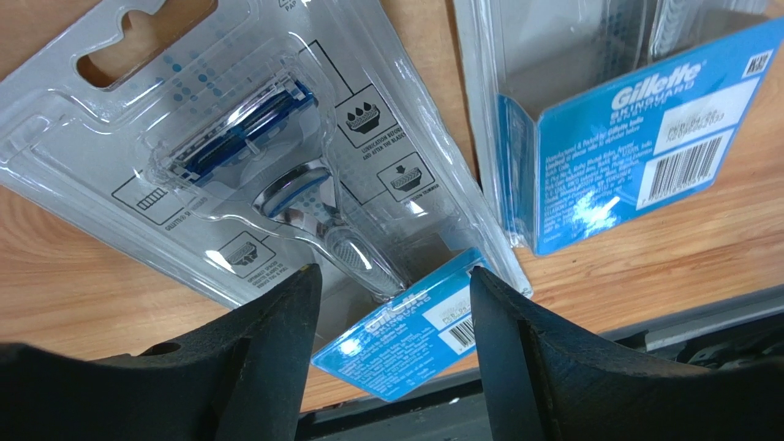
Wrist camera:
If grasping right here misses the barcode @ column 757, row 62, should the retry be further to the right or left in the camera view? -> right
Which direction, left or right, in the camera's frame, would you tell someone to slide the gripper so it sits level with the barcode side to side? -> right
